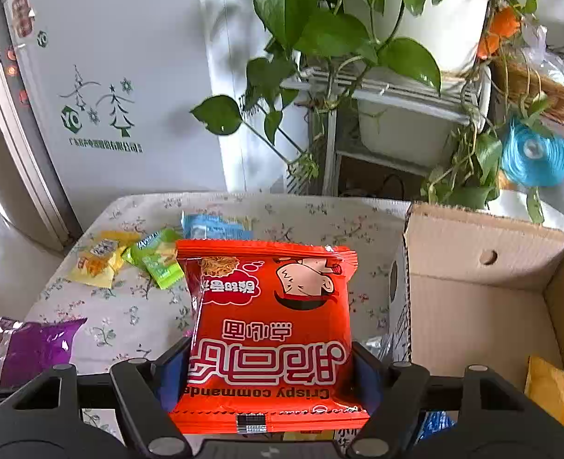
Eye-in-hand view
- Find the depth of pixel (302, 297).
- 0.127 meters
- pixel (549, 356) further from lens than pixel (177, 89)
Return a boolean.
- false
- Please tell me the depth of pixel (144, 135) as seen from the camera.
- 0.460 meters
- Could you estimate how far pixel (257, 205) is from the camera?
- 0.442 meters
